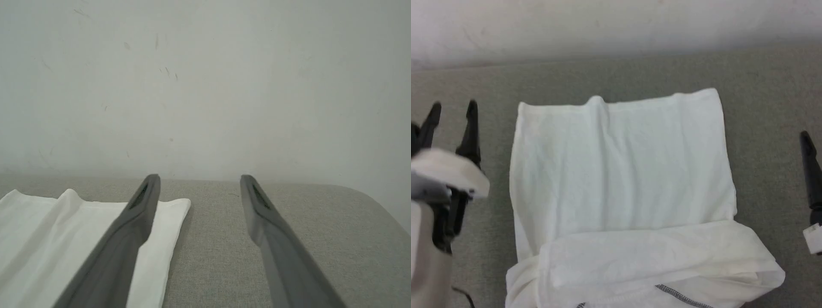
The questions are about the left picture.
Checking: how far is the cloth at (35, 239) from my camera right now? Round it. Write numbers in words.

Eleven inches

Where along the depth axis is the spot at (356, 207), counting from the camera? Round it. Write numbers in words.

Fifteen inches

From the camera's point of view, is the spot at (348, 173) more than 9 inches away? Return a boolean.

True

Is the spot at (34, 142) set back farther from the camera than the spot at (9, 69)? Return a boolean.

True

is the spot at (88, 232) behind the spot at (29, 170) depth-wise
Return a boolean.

False

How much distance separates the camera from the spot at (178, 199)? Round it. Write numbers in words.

Fifteen inches

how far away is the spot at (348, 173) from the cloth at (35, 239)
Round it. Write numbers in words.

Twenty-seven inches

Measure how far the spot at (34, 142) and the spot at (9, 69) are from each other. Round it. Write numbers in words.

Eight inches

